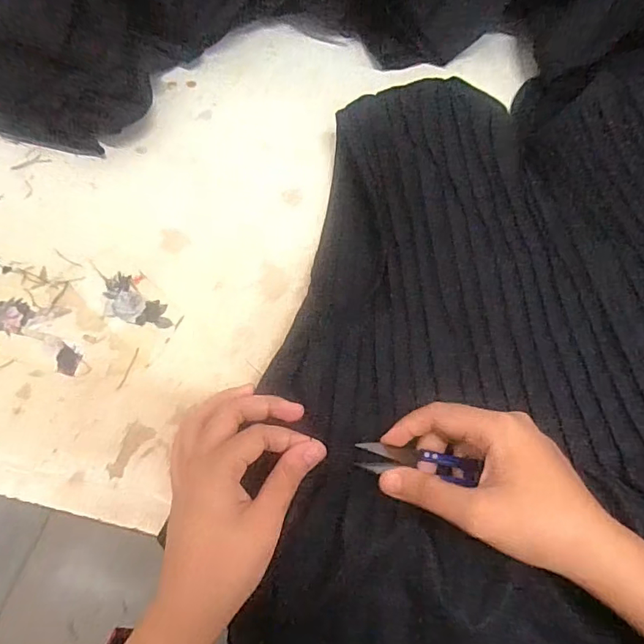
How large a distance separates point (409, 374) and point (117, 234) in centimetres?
24.9

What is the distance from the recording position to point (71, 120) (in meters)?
0.42

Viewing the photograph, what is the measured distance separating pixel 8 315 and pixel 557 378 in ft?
1.27

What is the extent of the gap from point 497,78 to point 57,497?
1.728 feet

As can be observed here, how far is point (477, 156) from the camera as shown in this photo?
397 mm

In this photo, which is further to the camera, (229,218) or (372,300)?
(229,218)

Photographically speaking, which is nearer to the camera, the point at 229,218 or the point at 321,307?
the point at 321,307

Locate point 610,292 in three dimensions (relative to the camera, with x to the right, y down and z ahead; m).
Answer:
(0.211, -0.022, 0.355)

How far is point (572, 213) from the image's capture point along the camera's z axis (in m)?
0.38

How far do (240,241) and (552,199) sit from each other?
9.82 inches

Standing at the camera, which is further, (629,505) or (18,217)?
(18,217)

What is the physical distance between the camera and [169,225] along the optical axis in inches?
15.57

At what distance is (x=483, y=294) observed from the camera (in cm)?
35.7

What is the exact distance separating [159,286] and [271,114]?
216mm

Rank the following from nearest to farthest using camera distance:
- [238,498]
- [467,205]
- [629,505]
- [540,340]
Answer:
[238,498], [629,505], [540,340], [467,205]

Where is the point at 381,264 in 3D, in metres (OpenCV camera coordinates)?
(0.045, -0.044, 0.374)

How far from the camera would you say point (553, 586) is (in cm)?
26.4

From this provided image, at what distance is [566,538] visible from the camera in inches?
9.10

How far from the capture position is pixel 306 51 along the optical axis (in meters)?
0.51

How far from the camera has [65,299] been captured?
1.183ft

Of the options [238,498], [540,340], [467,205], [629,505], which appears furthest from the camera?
[467,205]

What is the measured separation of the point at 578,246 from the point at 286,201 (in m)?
0.23

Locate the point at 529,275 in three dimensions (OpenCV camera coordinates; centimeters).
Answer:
(15.3, -3.5, 36.0)
